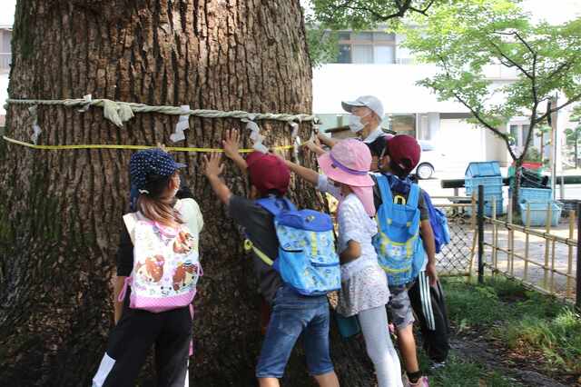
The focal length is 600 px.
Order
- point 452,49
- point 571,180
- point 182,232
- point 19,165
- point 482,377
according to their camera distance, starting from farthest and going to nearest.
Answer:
point 571,180 → point 452,49 → point 482,377 → point 19,165 → point 182,232

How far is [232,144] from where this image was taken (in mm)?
3213

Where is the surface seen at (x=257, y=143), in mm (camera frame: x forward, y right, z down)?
(3301, -181, -271)

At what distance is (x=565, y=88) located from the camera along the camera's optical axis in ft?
41.5

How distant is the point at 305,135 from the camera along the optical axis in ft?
12.2

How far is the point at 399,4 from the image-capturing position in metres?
9.84

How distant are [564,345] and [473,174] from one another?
31.8 ft

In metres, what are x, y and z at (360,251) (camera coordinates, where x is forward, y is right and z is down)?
(3.13, 0.37, 0.30)

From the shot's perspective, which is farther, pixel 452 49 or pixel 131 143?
pixel 452 49

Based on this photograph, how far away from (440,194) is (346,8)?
9.29 meters

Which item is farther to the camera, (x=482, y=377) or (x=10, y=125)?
(x=482, y=377)

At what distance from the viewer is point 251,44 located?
3.31 metres

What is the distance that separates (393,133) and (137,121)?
313 cm

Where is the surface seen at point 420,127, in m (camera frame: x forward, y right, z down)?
(29.12, 6.29, -3.18)

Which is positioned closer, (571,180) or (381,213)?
(381,213)

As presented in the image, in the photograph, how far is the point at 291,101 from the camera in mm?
3549

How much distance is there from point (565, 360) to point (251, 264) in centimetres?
271

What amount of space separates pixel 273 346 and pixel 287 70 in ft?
5.19

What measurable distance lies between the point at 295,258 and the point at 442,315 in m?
1.54

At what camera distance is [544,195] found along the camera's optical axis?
482 inches

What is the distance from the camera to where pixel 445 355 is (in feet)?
13.1

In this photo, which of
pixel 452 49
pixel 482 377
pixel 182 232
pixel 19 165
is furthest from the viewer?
pixel 452 49

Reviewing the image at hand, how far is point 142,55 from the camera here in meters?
3.06
